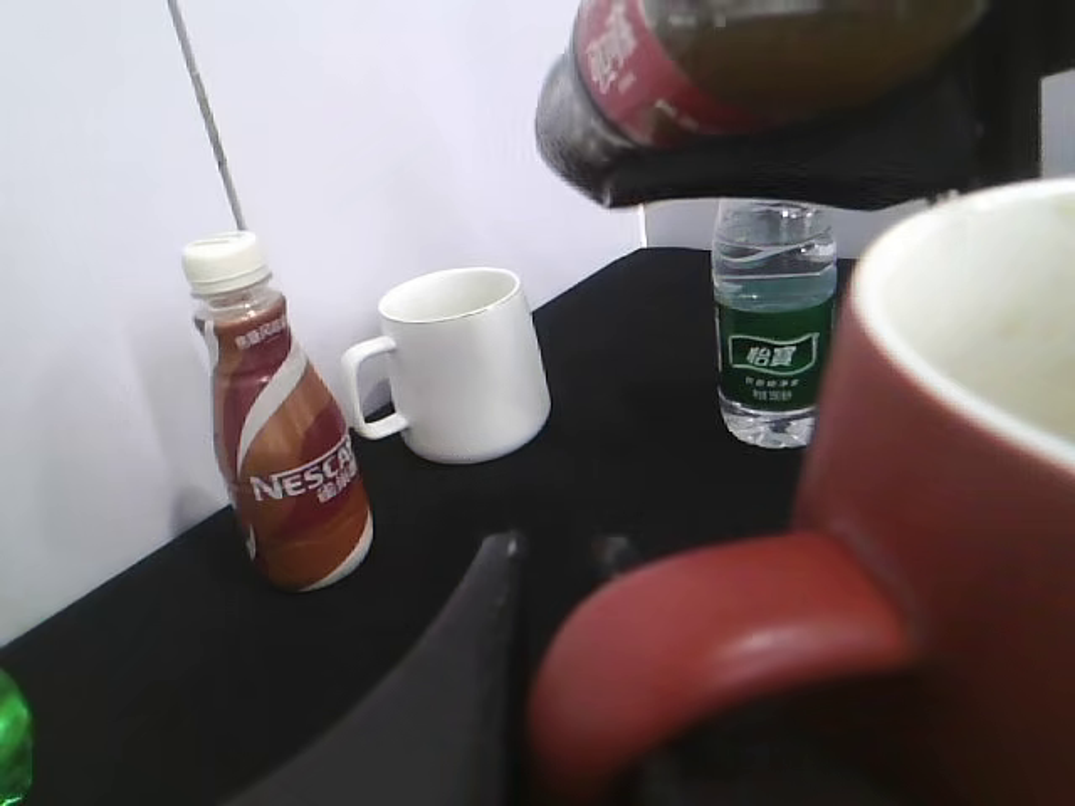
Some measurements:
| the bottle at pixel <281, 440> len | 16.0 cm |
